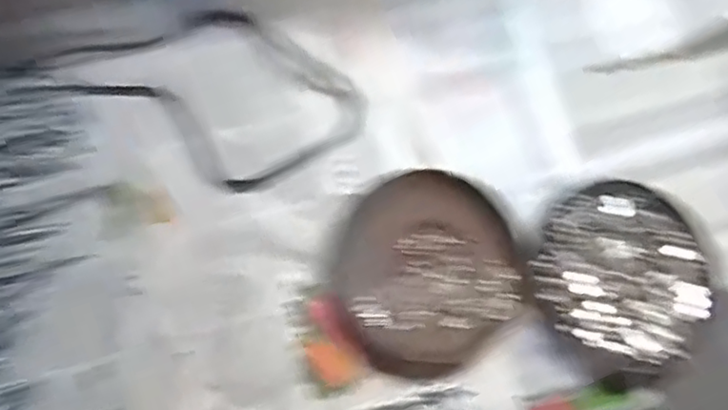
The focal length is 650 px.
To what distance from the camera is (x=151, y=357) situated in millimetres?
388

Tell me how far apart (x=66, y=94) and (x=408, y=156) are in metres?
0.225

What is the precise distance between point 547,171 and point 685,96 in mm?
113

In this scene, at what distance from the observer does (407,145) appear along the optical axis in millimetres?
434

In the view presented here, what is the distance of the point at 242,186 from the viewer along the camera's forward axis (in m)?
0.422

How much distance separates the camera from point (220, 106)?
0.437 metres

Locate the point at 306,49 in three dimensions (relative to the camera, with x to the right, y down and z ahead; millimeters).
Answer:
(-39, -106, 446)

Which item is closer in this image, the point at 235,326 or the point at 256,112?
the point at 235,326

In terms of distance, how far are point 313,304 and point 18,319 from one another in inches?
6.79

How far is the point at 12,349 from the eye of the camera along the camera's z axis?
0.379 metres

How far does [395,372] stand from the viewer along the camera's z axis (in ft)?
1.268

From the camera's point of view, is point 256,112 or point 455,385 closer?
point 455,385

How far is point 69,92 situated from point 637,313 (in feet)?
1.253

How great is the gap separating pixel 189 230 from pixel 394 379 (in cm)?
15.6

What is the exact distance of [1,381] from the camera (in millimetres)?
374

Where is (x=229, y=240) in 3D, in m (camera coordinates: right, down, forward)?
(-0.084, 0.022, 0.409)

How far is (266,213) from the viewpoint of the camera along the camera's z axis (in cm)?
41.5

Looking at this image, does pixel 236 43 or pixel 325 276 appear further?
pixel 236 43

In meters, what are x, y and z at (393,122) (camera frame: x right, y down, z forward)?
(0.019, -0.055, 0.438)

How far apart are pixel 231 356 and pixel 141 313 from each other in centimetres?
6.0

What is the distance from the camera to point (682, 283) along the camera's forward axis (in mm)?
404
